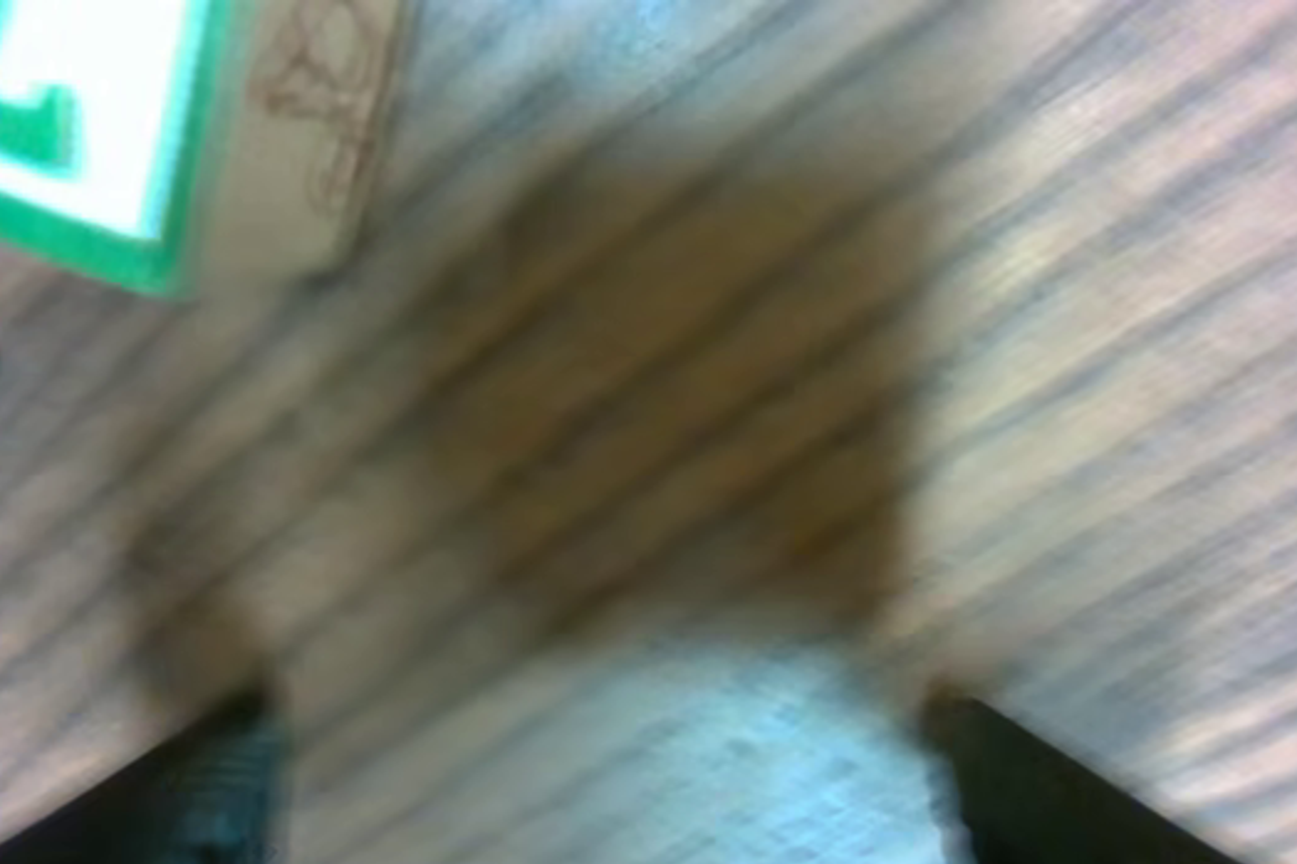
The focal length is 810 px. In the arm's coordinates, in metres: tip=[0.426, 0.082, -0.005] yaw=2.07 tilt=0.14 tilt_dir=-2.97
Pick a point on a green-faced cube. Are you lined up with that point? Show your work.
Green-faced cube: pixel (28, 102)
Where the gripper would land: (626, 722)
Gap right in the image: about -0.038 m
Gap up in the image: about 0.068 m
Image right, in the arm's axes = (cos(yaw), sin(yaw)) = (cos(2.07), sin(2.07)) = (-0.479, 0.878)
Image up, in the arm's axes = (-sin(yaw), cos(yaw)) = (-0.878, -0.479)
Move = gap right * image right + gap up * image up = -0.038 * (-0.479, 0.878) + 0.068 * (-0.878, -0.479) = (-0.042, -0.066) m
New position = tip + move = (0.426, 0.082) + (-0.042, -0.066) = (0.384, 0.016) m
Distance to move = sqrt((-0.042)^2 + (-0.066)^2) = 0.078 m
Lined up (within 0.02 m)? 0.078 >= 0.02, so no
